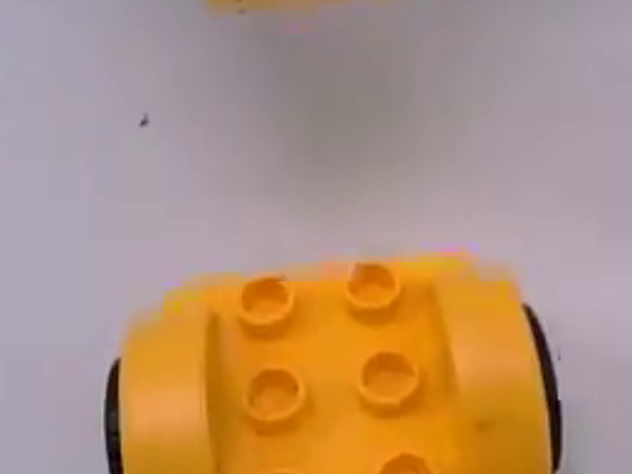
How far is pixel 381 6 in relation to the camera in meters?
0.23

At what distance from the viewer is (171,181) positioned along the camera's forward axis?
7.69 inches

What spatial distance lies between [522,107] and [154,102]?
0.08 meters

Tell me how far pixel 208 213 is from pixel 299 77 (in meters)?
0.04

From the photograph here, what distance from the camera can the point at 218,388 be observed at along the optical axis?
13.4 centimetres

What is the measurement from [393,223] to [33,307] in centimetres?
6.8

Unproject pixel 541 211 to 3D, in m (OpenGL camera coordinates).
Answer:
(0.043, 0.005, -0.182)

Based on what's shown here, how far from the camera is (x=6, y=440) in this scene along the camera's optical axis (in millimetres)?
160

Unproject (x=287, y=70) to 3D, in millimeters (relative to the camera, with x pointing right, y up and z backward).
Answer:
(-6, 37, -215)

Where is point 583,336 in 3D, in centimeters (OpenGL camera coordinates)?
(4.6, -1.7, -16.4)

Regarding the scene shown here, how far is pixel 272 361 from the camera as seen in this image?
0.14 meters

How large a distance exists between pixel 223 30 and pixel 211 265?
0.227 ft

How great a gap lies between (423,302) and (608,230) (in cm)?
5.2

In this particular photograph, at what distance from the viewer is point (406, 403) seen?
13.2 centimetres

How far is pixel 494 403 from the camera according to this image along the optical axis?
0.406ft

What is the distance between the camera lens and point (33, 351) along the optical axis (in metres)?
0.17

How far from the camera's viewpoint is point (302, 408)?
133 millimetres
